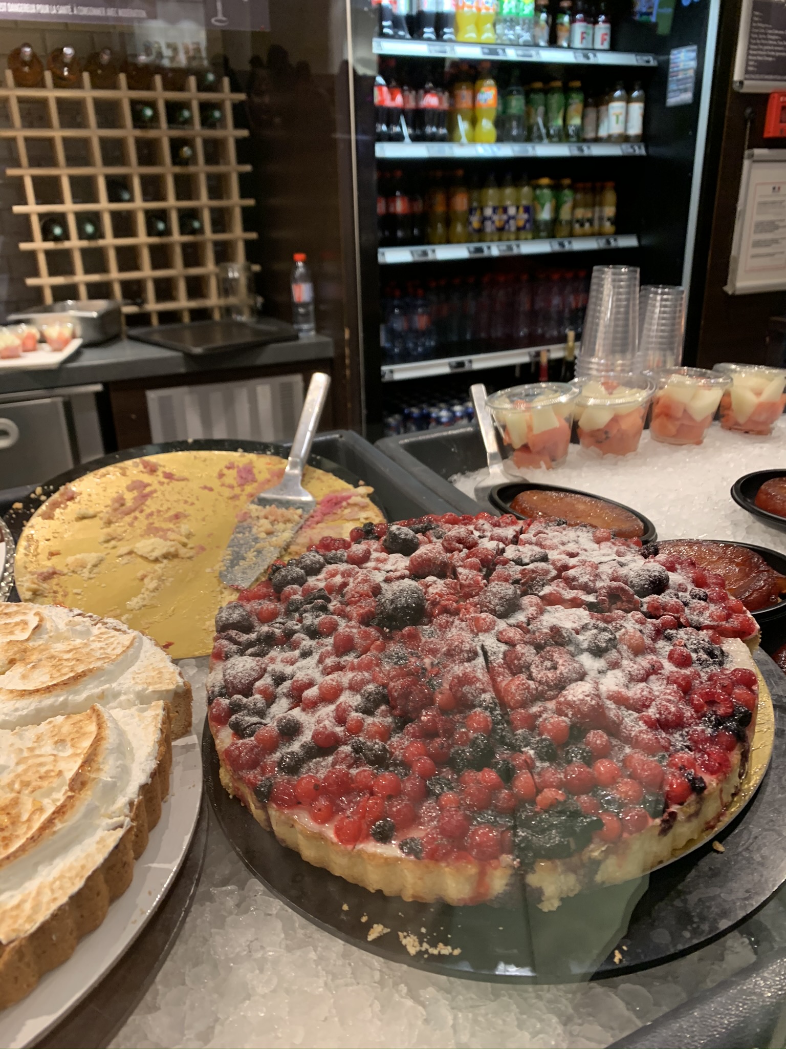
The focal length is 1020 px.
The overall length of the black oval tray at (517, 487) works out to 5.2 inches.
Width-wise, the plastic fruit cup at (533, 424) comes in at 3.4 inches.
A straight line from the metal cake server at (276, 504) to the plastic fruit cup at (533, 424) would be 9.8 inches long.
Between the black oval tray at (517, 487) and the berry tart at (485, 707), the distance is 13.2 inches.
